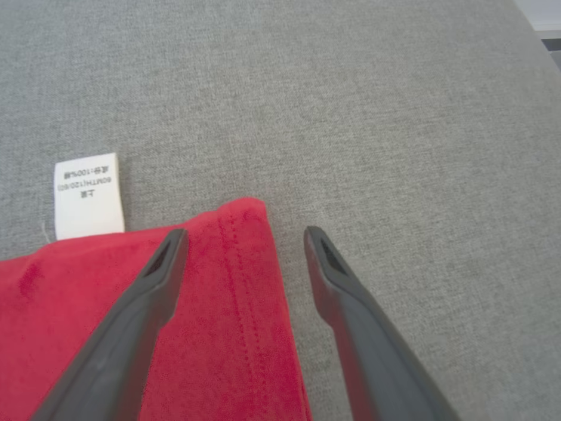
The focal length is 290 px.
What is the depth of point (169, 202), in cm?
11.4
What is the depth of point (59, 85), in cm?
12.9
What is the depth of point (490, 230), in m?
0.119
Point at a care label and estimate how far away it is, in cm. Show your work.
Position in the image: (86, 187)
Opposite edges: (54, 200), (119, 192)
Span in pixels = sqrt((119 - 54)^2 + (200 - 192)^2) = 65 px
Real span ≈ 2.6 cm
Depth = focal length * real span / span in pixels = 290 * 2.6 / 65 = 11.6 cm
